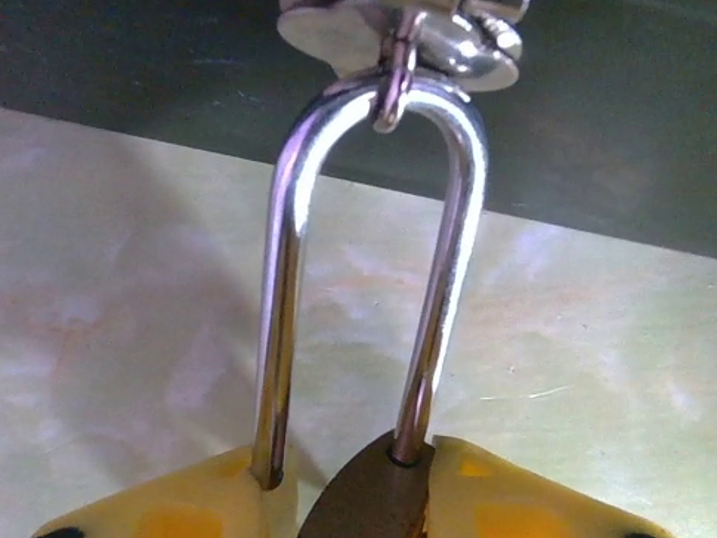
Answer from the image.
[request] Quick one: depth of the spot at (691, 513)?
[reply] Close to 0.110 meters.
[request] Is the spot at (617, 114) nearer the camera than the spot at (153, 175) is? Answer yes or no.
[reply] Yes
[request] Is the spot at (522, 139) less than 0.04 meters out from the lens? Answer yes or no.
[reply] No
[request] Let me know the depth of the spot at (688, 257).
[reply] Around 0.117 meters.
[request] How much distance lies between the spot at (153, 175) and the spot at (522, 139), point to point?
[reply] 0.066 meters
[request] Say the depth of the spot at (683, 114).
[reply] The depth is 0.074 meters.
[request] At what distance from the camera does the spot at (667, 158) appear?
[reply] Depth: 0.085 meters.
